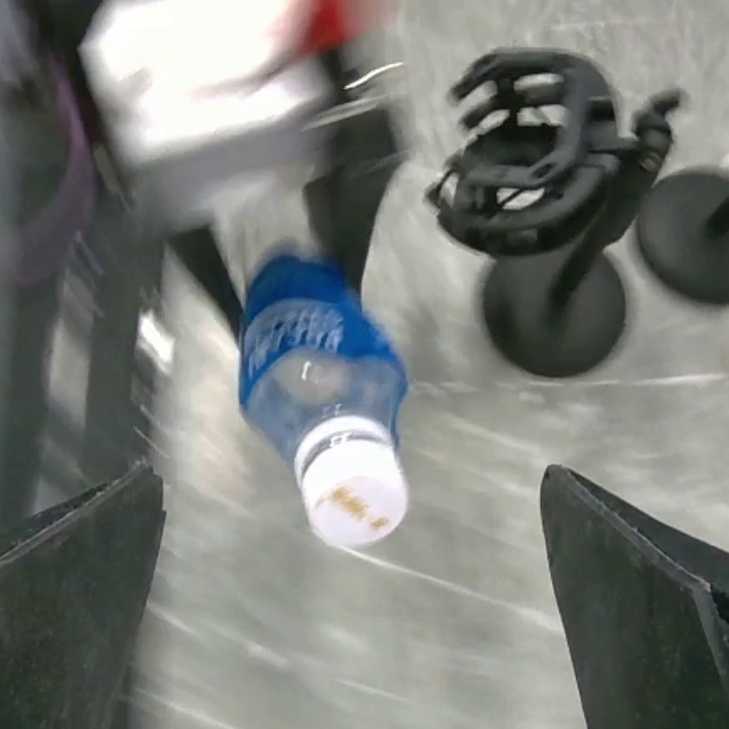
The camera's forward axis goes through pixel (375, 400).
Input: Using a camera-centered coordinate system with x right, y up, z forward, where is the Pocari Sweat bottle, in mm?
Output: (-16, 7, 209)
